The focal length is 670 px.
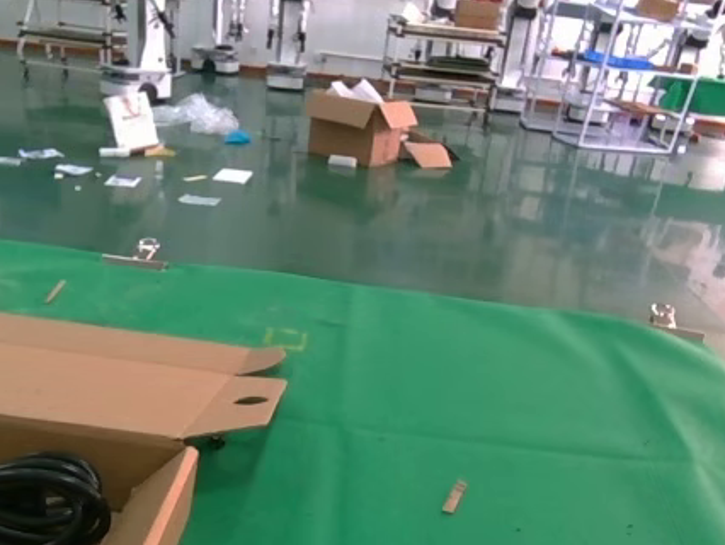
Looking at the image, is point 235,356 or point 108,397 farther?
point 235,356

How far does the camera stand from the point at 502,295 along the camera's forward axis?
2.644 meters

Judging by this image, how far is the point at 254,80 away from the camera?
20.011ft

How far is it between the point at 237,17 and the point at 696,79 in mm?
3627

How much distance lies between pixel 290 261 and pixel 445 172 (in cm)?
177.5

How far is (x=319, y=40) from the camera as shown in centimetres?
577.5

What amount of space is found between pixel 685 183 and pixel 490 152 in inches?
50.78

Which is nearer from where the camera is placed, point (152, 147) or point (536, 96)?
point (152, 147)

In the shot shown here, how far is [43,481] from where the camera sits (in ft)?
1.127

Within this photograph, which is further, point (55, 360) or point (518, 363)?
point (518, 363)

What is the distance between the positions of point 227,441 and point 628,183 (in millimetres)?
4409

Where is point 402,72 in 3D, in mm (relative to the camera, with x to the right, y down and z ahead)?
(322, -1651, 5653)

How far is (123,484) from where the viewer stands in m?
0.375

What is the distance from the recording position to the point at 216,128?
4.469 meters

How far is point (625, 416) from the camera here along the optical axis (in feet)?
1.832

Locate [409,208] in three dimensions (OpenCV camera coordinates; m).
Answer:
(0.235, -0.324, 3.474)

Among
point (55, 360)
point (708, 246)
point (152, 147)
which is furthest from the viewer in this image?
point (152, 147)

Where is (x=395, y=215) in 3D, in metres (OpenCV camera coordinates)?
(0.160, -0.280, 3.362)

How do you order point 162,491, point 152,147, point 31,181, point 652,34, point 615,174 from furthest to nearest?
point 652,34 > point 615,174 > point 152,147 > point 31,181 > point 162,491

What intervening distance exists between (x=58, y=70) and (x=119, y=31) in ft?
2.226

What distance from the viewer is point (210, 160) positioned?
379.4 cm

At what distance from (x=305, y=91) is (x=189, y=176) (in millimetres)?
2684

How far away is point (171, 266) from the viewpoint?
2.409 ft
